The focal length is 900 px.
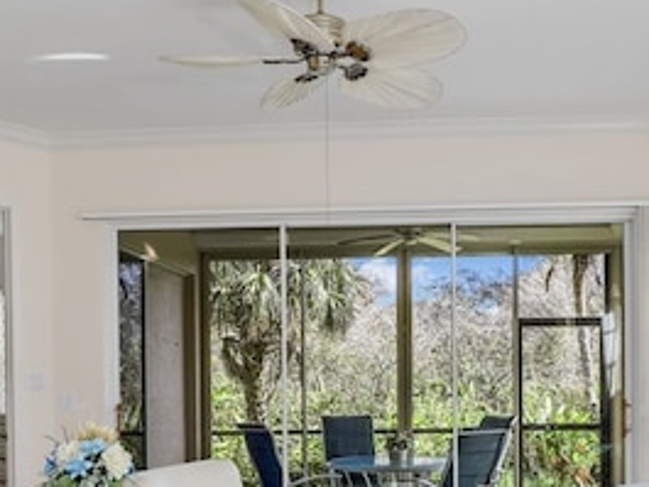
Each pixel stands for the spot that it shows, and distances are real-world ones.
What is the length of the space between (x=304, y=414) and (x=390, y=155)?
5.98ft

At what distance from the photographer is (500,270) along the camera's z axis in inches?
238

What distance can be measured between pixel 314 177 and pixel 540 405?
2163mm

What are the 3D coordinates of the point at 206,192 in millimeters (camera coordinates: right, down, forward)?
(-772, -314, 6150)

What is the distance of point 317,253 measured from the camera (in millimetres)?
6155

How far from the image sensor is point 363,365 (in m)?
6.05

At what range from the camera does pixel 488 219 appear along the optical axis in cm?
596

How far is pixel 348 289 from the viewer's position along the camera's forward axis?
6108 millimetres

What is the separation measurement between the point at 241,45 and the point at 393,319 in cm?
225

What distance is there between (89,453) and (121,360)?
277 centimetres

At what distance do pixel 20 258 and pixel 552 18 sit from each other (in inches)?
146

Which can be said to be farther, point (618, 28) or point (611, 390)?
point (611, 390)

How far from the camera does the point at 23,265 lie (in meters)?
6.07

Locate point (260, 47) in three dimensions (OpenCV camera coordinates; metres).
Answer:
(-0.30, -0.93, 4.62)

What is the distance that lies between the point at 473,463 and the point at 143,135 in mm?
3069

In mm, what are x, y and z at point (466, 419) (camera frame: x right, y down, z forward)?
(958, 1190, 5880)

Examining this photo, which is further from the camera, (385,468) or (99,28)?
(385,468)

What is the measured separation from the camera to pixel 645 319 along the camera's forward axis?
5.73 metres

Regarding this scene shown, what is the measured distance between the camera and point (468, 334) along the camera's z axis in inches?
235

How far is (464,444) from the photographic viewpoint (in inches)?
226

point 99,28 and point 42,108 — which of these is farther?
point 42,108
